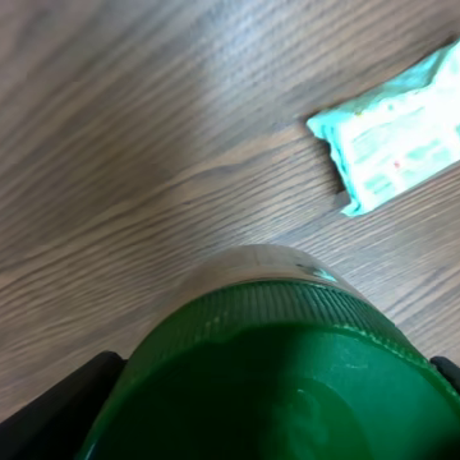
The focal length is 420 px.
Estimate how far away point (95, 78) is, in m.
0.25
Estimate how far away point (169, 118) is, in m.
0.26
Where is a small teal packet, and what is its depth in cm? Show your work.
Location: (401, 132)
Opposite edges: (389, 81), (439, 170)
Span in pixels = √((439 - 389)² + (170 - 81)²) = 102 px
Actual span ≈ 6.9 cm
Depth = focal length · actual span / span in pixels = 420 · 6.9 / 102 = 28.4 cm
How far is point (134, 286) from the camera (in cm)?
30.0
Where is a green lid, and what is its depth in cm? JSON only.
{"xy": [276, 372], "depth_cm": 6.2}
